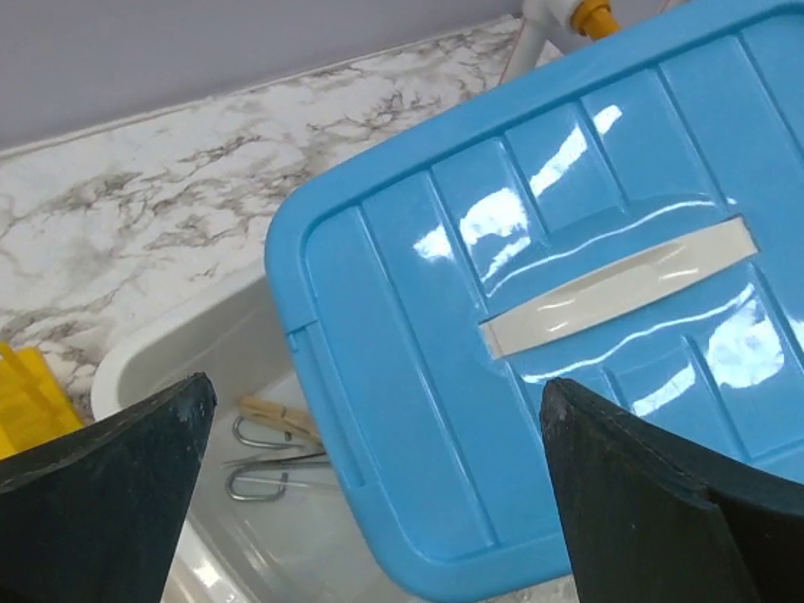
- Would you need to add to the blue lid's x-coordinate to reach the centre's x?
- No
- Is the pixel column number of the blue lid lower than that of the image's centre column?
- No
